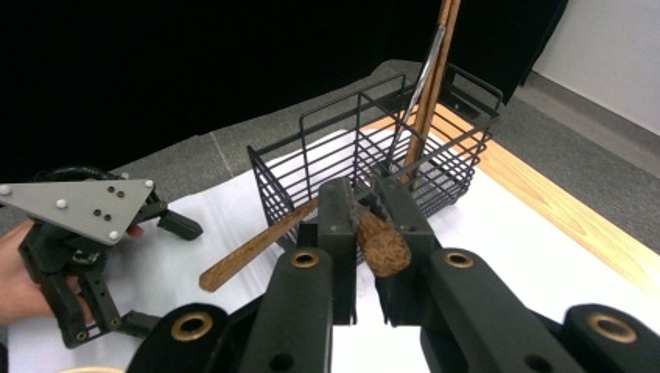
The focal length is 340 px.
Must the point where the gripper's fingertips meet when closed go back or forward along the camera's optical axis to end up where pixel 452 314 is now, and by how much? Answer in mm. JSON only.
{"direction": "back", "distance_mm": 52}

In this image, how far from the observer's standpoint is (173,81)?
107.9 centimetres

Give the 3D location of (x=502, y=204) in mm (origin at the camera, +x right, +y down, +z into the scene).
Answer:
(198, 22, 386)

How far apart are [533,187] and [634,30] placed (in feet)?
4.36

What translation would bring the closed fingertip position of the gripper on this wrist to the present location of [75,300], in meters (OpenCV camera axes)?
(-0.189, 0.076, 0.126)

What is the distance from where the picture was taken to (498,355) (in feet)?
0.16

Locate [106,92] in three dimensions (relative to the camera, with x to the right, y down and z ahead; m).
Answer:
(-0.658, -0.276, 0.994)

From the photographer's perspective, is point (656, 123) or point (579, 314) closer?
point (579, 314)

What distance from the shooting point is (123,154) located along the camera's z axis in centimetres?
114.5

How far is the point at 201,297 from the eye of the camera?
0.32 meters

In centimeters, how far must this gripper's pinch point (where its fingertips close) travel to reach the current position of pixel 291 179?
31.0

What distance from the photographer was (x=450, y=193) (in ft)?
1.23

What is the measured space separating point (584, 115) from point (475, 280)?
1.85 meters

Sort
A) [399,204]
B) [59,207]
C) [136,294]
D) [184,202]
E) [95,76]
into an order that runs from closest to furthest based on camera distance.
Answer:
[399,204]
[59,207]
[136,294]
[184,202]
[95,76]

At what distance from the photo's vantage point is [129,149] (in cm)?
114.5

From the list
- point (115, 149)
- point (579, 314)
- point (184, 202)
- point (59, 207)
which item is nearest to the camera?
point (579, 314)

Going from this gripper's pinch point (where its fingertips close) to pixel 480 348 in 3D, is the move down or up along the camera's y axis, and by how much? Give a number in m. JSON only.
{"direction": "down", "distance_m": 0.018}

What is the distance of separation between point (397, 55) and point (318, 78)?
0.41 meters

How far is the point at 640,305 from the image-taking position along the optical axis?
1.006 ft

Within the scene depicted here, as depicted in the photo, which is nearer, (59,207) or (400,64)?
(59,207)

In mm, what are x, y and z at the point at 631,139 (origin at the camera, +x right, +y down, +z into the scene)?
(1240, -191, 1378)

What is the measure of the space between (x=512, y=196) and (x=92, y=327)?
16.87 inches

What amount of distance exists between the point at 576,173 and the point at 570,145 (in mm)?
173

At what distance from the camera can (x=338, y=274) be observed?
0.259 feet

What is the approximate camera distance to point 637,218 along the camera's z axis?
3.759 feet

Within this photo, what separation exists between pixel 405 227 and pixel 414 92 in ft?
0.86

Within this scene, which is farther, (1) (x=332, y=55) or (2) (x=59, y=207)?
(1) (x=332, y=55)
